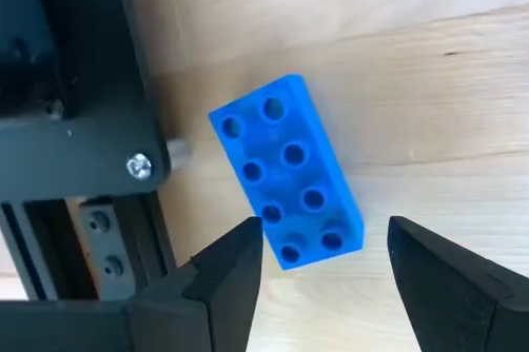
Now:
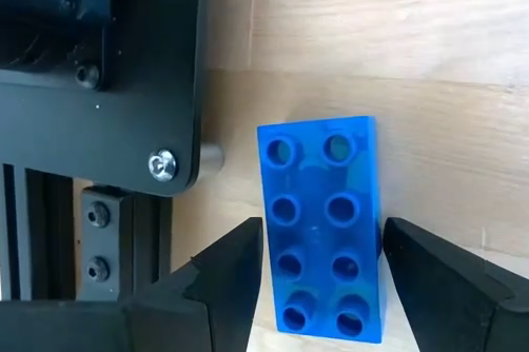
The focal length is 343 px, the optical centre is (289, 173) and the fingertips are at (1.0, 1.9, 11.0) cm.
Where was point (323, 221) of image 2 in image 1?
[283, 169]
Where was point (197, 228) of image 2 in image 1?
[185, 210]
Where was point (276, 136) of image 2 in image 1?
[225, 116]
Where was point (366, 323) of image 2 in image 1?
[344, 236]
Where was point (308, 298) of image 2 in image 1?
[296, 236]
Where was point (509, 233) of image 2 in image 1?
[429, 145]
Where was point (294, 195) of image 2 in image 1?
[255, 158]
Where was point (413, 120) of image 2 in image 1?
[333, 74]
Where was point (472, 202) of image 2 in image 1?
[396, 128]
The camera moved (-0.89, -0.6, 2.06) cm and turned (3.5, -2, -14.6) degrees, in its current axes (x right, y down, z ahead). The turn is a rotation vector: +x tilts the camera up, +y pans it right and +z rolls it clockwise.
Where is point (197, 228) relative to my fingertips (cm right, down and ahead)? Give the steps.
Same point in image 1: (185, 210)
Lens distortion: small
Corrected for the turn = (185, 210) rotated by (-3.5, 2, 14.6) degrees = (189, 205)
Shift in y = 205 - 228 = -23 px
Pixels from centre = 205 - 173 = 32 px
Depth = (focal length * move down - pixels from centre * move ahead) / shift = (343 * (-0.6) - 32 * 2.06) / (-23) = (-205.8 - 65.92) / (-23) = -271.72 / (-23) = 11.8 cm
Right of the camera = (x - centre x) * depth / focal length = (197 - 289) * 11.8 / 343 = -3.2 cm
Down from the camera = (y - centre y) * depth / focal length = (228 - 173) * 11.8 / 343 = 1.9 cm
From the fingertips = (right, down, depth) - fingertips = (-3.2, 1.9, 11.8) - (1.0, 1.9, 11.0) = (-4.2, 0.0, 0.8) cm
Would closing now pinch that exact spot? maybe
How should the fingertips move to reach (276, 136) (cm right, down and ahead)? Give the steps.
Same point in image 1: (225, 116)
Lens distortion: small
Corrected for the turn = (225, 116) rotated by (-3.5, 2, 14.6) degrees = (251, 125)
Shift in x = 251 - 276 = -25 px
Pixels from centre = 251 - 289 = -38 px
Depth = (focal length * move right - pixels from centre * move ahead) / shift = (343 * (-0.89) - (-38) * 2.06) / (-25) = (-305.27 - (-78.28)) / (-25) = -226.99 / (-25) = 9.1 cm
Right of the camera = (x - centre x) * depth / focal length = (276 - 289) * 9.1 / 343 = -0.3 cm
Down from the camera = (y - centre y) * depth / focal length = (136 - 173) * 9.1 / 343 = -1.0 cm
From the fingertips = (right, down, depth) - fingertips = (-0.3, -1.0, 9.1) - (1.0, 1.9, 11.0) = (-1.3, -2.9, -1.9) cm
Would closing now pinch that exact spot? no
